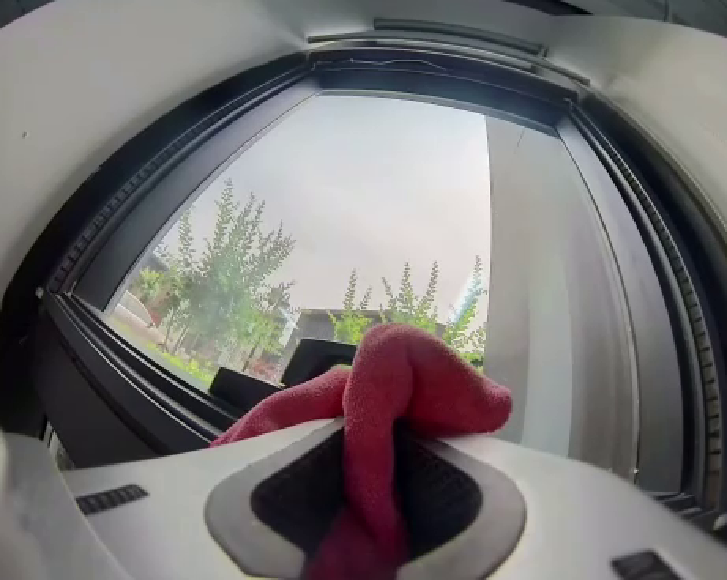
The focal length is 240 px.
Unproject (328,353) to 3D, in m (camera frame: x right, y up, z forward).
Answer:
(-0.023, -0.042, 0.152)

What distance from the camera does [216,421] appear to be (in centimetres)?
10.8

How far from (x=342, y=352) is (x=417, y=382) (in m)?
0.07

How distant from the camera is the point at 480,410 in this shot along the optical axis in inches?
3.28

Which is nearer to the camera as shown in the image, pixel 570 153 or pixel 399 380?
pixel 399 380

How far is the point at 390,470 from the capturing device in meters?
0.08

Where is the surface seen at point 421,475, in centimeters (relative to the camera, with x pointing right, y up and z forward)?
(2.1, -6.6, 6.9)

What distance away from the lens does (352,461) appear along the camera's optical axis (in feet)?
0.26

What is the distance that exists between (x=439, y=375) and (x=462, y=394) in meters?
0.01

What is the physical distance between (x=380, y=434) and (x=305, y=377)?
0.248 feet

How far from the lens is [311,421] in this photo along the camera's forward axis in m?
0.09

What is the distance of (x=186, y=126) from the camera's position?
0.29 m

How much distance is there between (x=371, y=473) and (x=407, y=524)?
3.1cm

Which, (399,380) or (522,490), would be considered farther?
(399,380)

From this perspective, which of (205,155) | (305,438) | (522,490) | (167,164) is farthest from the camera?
(205,155)

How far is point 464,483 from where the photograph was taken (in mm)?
52

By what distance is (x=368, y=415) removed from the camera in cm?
8.7

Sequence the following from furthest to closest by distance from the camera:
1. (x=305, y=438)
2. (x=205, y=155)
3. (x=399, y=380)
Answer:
1. (x=205, y=155)
2. (x=399, y=380)
3. (x=305, y=438)

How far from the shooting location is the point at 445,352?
0.10 meters

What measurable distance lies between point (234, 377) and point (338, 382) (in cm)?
8.8

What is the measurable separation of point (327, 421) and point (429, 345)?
0.05 metres

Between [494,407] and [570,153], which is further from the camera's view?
[570,153]

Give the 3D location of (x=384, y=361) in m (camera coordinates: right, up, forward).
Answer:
(0.008, -0.030, 0.096)
